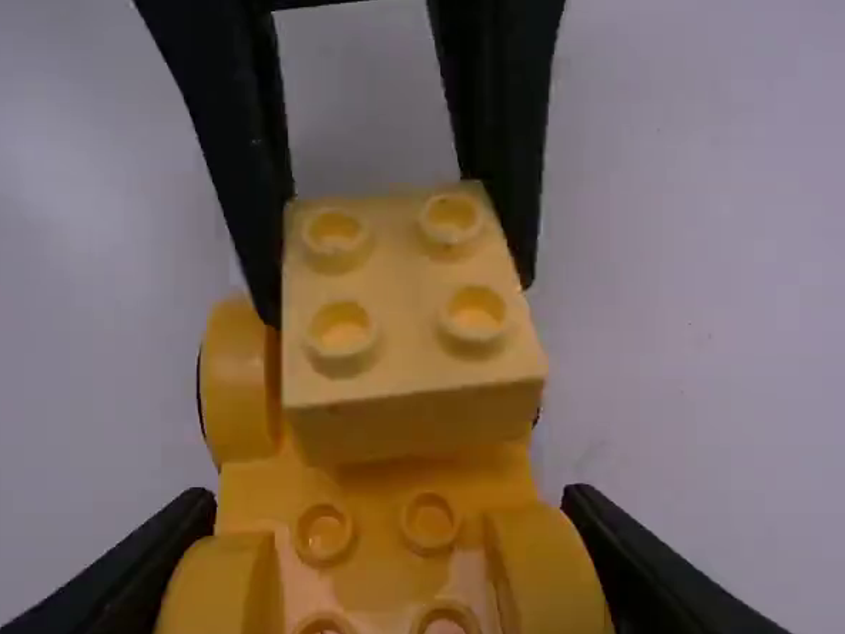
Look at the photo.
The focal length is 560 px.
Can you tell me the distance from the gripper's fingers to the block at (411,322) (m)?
0.041 metres.
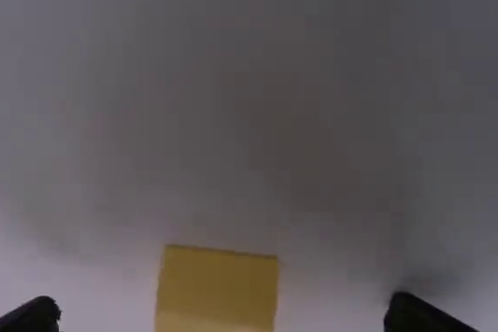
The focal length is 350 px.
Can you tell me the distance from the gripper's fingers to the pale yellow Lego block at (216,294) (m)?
0.007 metres.
